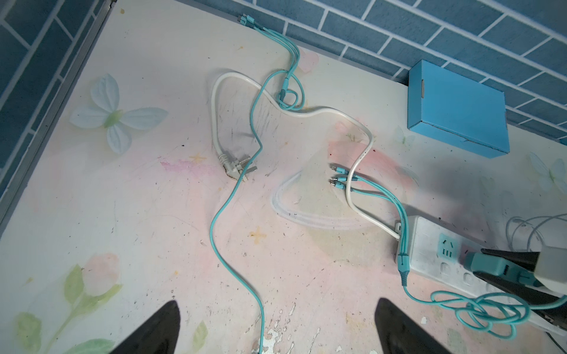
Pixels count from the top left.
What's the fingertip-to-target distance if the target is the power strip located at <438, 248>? ~315 mm
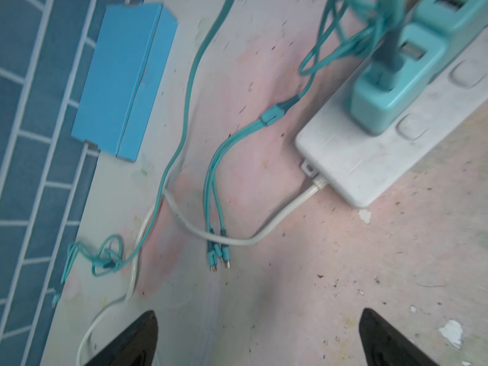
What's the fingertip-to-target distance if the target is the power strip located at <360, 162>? ~121 mm
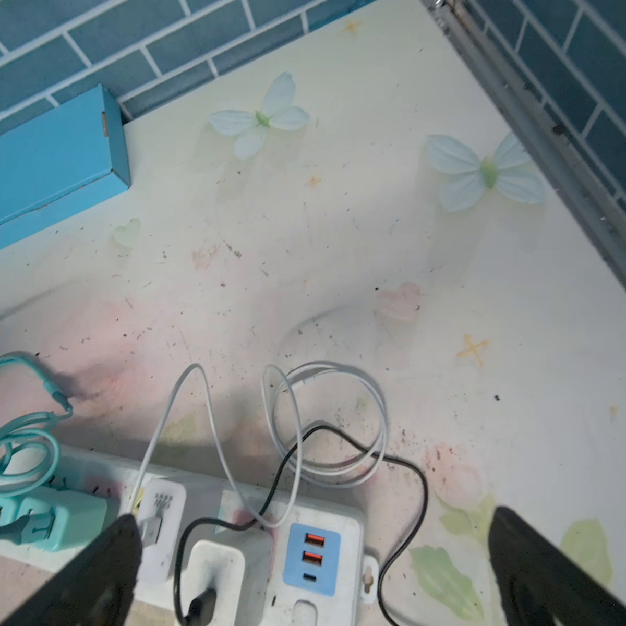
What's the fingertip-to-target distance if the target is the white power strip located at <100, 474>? ~237 mm
